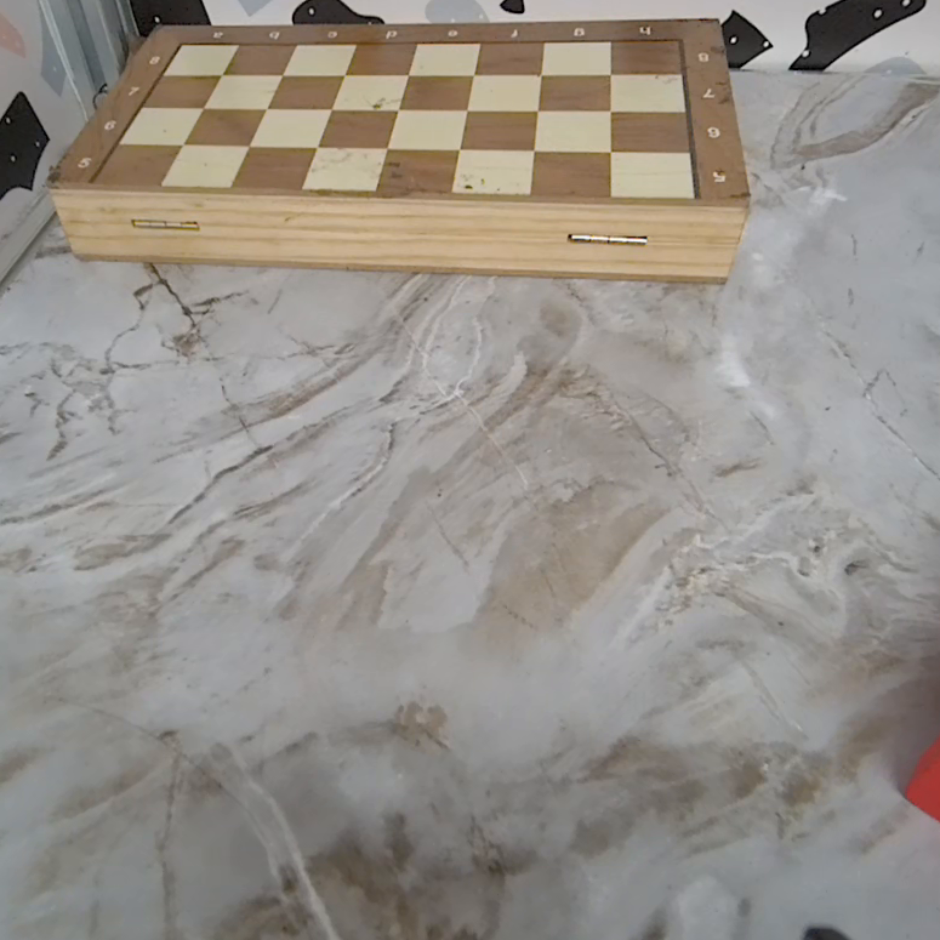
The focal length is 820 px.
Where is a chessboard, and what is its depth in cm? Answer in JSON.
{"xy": [366, 146], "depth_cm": 29.0}
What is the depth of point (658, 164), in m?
0.276
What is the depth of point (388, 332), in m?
0.275
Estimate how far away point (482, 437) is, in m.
0.242
